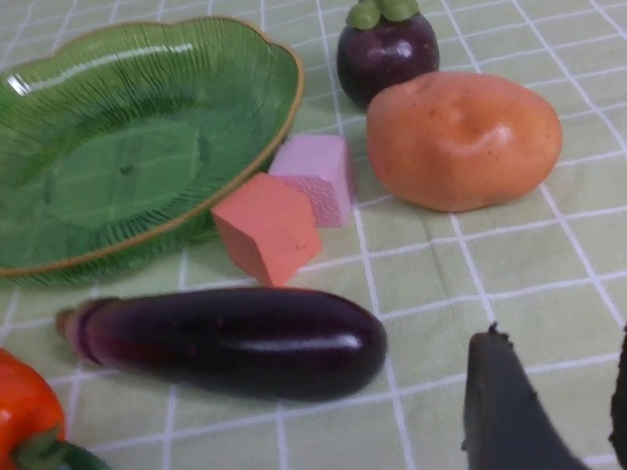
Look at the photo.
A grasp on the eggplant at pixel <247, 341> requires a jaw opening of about 1.6 inches.
